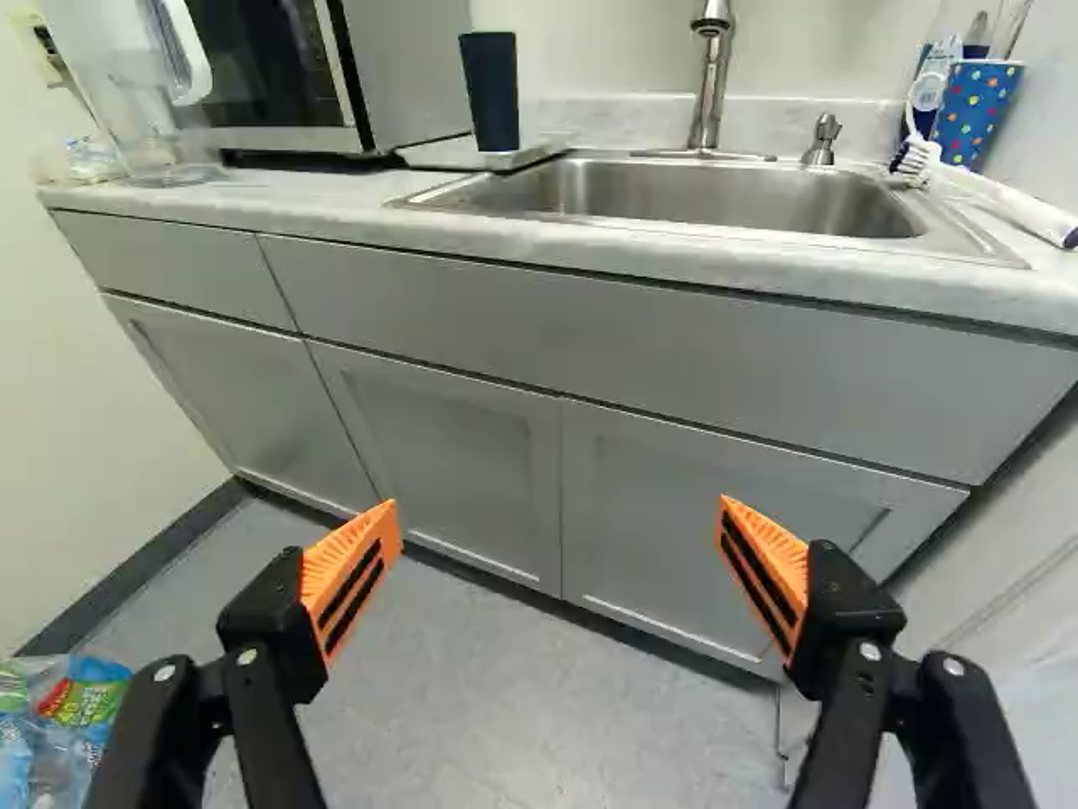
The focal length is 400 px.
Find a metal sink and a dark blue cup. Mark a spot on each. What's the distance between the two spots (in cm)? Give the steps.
Metal sink: pixel (706, 198), depth ≈ 72.6 cm
Dark blue cup: pixel (492, 91), depth ≈ 61.5 cm
Difference across the image ≈ 38.5 cm
Depth difference = 72.6 - 61.5 = 11.1 cm
Straight-line distance = sqrt(difference across the image^2 + depth difference^2) = sqrt(38.5^2 + 11.1^2) = 40.1 cm
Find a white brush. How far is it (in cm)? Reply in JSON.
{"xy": [1006, 203], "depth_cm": 40.6}
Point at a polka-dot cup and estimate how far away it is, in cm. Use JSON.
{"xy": [976, 115], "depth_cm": 52.6}
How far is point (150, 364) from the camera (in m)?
0.93
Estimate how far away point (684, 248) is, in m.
0.37
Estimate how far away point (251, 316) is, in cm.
67.7
